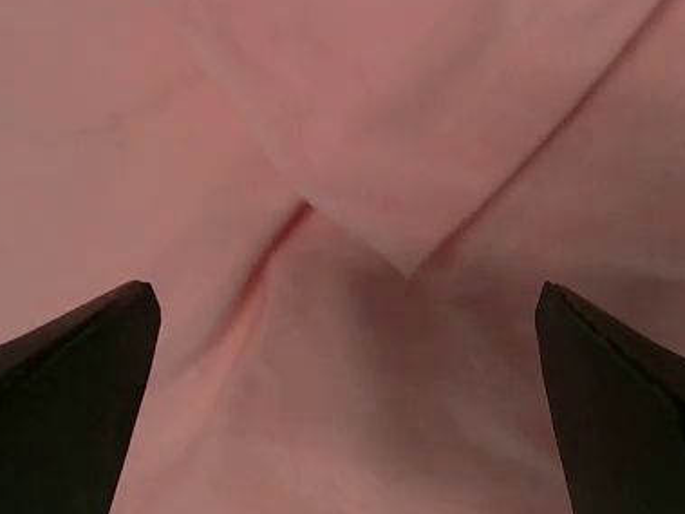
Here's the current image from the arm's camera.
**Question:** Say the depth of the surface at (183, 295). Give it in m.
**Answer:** about 0.256m

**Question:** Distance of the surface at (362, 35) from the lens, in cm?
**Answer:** about 21.3cm

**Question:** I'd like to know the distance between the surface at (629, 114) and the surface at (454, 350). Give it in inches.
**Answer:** about 3.5in

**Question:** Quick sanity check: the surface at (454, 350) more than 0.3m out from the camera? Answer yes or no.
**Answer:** no

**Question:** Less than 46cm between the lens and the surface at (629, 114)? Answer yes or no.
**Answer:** yes

